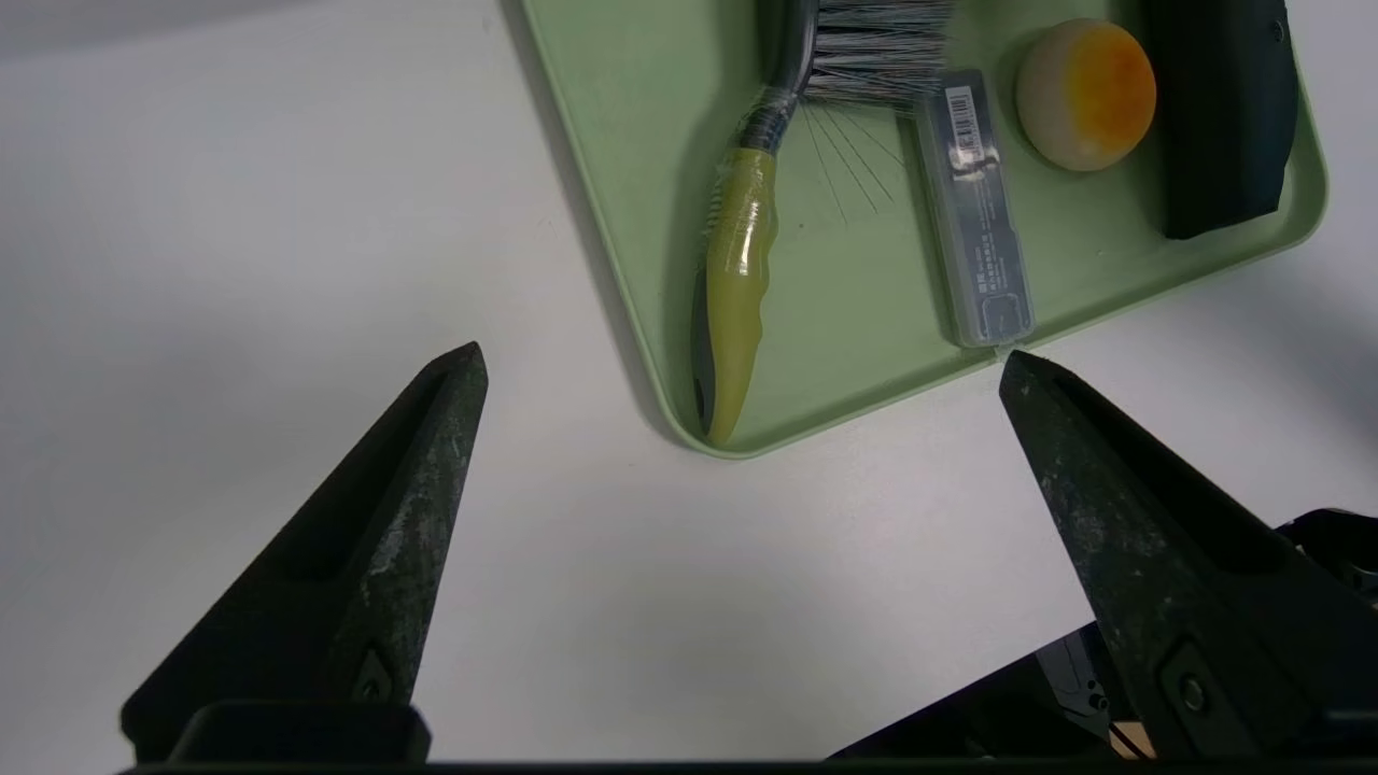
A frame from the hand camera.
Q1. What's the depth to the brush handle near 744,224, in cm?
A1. I'd estimate 27.0 cm.

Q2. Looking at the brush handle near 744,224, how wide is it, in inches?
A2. That'd be about 0.9 in.

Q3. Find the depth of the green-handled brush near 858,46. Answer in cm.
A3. Around 27.8 cm.

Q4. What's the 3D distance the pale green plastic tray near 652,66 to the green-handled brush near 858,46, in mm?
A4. I'd say 85 mm.

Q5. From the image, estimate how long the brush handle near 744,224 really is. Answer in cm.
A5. About 11.6 cm, I think.

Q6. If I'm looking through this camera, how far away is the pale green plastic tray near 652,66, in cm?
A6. Roughly 29.4 cm from the viewpoint.

